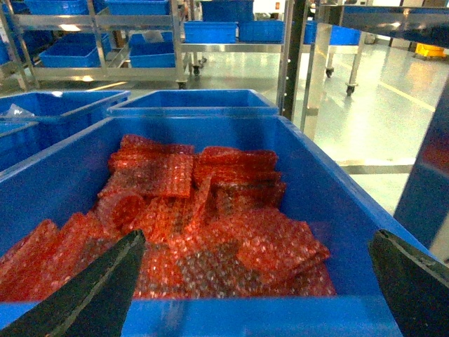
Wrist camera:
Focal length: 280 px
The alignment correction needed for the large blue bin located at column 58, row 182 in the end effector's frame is 0.22 meters to the left and 0.11 meters down.
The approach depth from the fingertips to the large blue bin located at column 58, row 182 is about 0.22 meters.
